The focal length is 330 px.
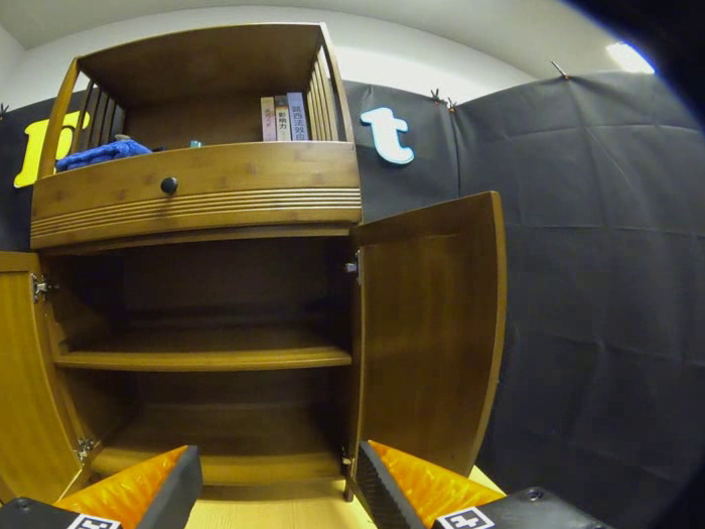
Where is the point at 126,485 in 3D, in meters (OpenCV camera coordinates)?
(-0.080, 0.094, 0.071)

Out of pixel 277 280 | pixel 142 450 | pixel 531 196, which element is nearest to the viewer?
pixel 142 450

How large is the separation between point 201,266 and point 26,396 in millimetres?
593

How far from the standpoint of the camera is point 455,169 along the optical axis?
1.291m

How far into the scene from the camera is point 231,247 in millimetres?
832

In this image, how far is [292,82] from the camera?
2.612ft

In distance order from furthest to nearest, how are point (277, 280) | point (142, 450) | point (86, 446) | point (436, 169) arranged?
point (436, 169) > point (277, 280) > point (142, 450) > point (86, 446)

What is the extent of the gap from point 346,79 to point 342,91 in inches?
32.29

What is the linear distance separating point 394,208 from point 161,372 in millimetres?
993

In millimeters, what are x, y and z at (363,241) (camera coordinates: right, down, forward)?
(16, -38, 473)

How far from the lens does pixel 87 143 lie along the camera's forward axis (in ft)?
1.740

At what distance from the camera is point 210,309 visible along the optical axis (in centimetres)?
80.4

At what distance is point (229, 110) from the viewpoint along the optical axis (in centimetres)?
81.8

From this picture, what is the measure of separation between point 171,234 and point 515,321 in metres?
1.100

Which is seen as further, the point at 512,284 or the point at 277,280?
the point at 512,284

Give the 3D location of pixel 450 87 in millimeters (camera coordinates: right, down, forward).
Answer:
(553, -1004, 1348)

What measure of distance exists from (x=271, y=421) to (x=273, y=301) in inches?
14.91

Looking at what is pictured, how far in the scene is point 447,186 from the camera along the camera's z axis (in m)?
1.265

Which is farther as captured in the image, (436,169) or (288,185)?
(436,169)

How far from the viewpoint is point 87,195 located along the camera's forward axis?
382 mm

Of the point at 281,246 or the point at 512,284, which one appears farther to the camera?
the point at 512,284

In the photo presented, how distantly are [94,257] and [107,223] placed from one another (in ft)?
0.972

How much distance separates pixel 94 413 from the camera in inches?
18.19
